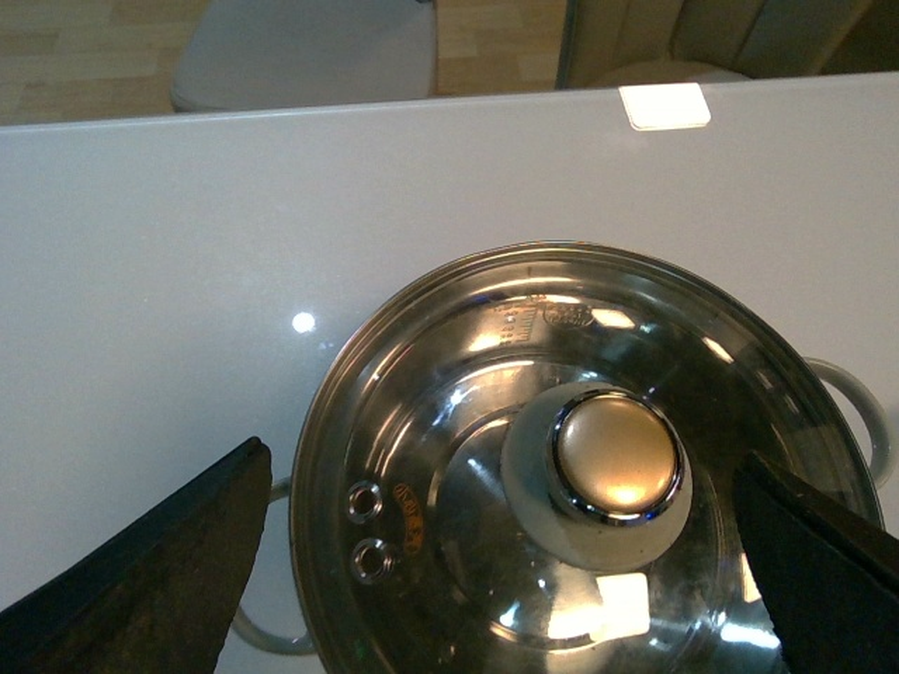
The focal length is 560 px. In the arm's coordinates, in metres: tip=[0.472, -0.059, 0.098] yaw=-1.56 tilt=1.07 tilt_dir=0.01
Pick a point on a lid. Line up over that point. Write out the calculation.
Lid: pixel (528, 434)
Spot straight below the gripper: (447, 617)
Gap right in the picture ≈ 0.022 m
Gap up in the picture ≈ 0.043 m
Picture right, in the arm's axes = (cos(yaw), sin(yaw)) = (cos(-1.56), sin(-1.56)) = (0.011, -1.000)
Picture up, in the arm's axes = (-sin(yaw), cos(yaw)) = (1.000, 0.011)
Move = gap right × picture right + gap up × picture up = 0.022 × (0.011, -1.000) + 0.043 × (1.000, 0.011) = (0.043, -0.022) m
New position = tip + move = (0.472, -0.059) + (0.043, -0.022) = (0.515, -0.081) m
Distance to move = √(0.043² + (-0.022)²) = 0.048 m
Already lined up (within 0.02 m)? 0.048 ≥ 0.02, so no
